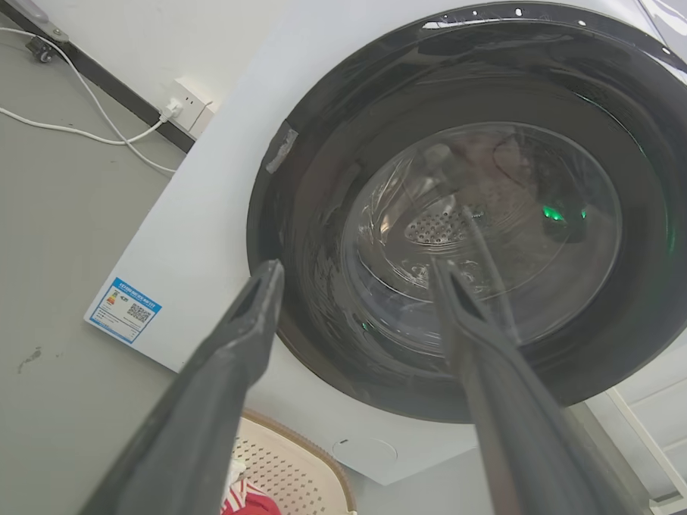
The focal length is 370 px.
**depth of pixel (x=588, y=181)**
about 14.4 inches

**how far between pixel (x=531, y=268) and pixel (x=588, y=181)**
about 5.3 inches

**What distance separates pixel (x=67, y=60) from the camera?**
about 37.3 inches

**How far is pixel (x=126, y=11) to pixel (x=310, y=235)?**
about 35.4 inches

